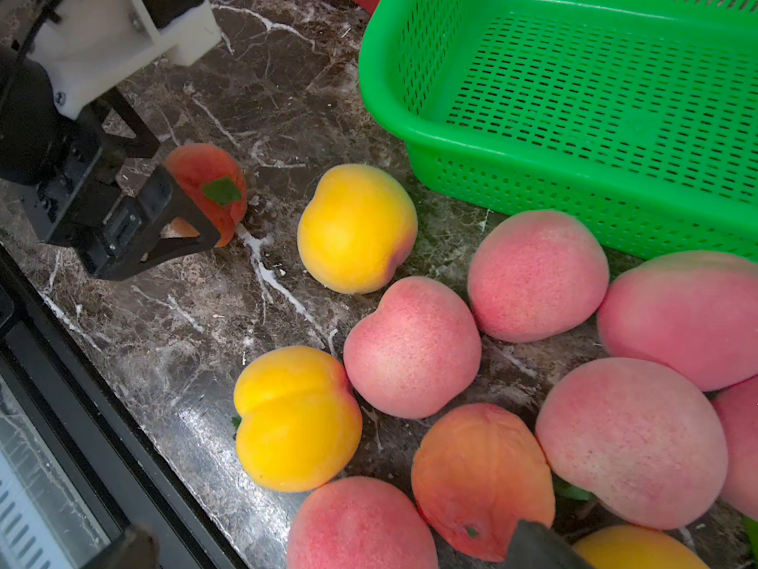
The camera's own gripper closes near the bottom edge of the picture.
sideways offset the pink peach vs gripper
Right: 1.1 centimeters
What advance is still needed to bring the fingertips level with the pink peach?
Approximately 5.0 centimeters
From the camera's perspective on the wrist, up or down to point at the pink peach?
Down
